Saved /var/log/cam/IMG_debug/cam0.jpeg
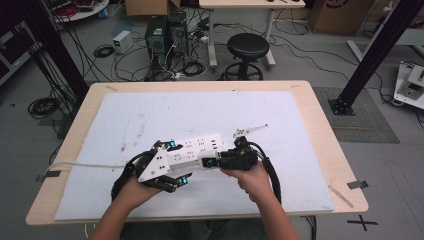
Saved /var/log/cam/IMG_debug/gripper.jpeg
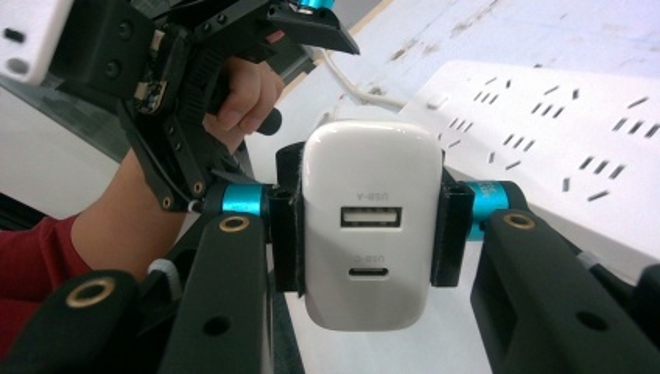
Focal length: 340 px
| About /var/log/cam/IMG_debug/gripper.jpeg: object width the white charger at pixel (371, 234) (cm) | 3 |
